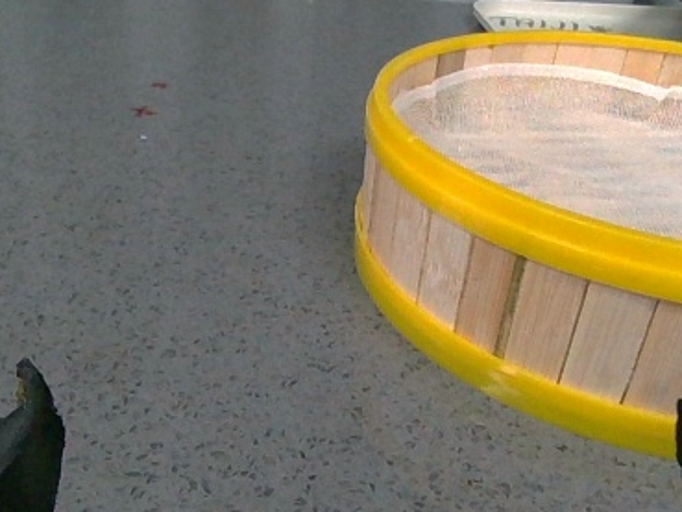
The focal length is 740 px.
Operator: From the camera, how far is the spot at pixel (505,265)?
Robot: 21.4 centimeters
